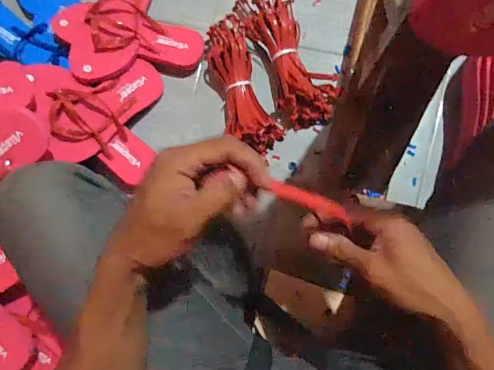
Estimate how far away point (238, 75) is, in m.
0.599
